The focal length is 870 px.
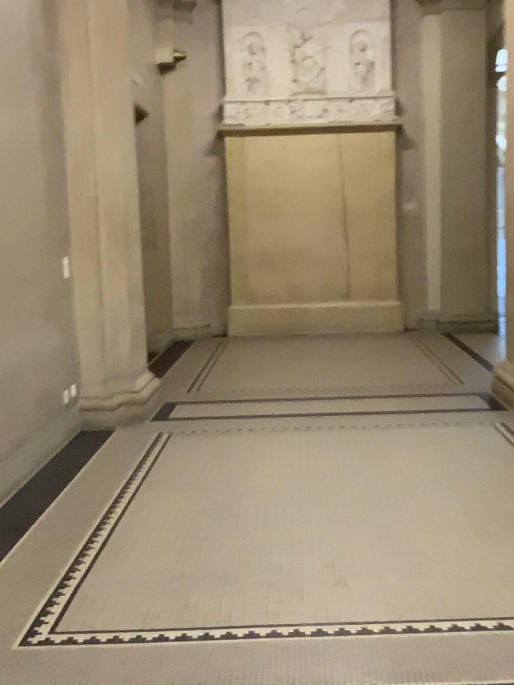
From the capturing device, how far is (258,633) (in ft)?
10.0

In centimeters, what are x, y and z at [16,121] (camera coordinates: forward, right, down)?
(496, -137, -126)

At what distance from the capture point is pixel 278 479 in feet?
15.7

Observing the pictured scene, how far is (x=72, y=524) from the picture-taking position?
4245 millimetres

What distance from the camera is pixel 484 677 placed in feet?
8.84

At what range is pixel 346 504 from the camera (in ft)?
14.3

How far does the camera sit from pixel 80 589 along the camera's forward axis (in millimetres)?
3501

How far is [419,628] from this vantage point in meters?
3.01

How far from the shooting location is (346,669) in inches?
110

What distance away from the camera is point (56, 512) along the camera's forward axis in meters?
4.42
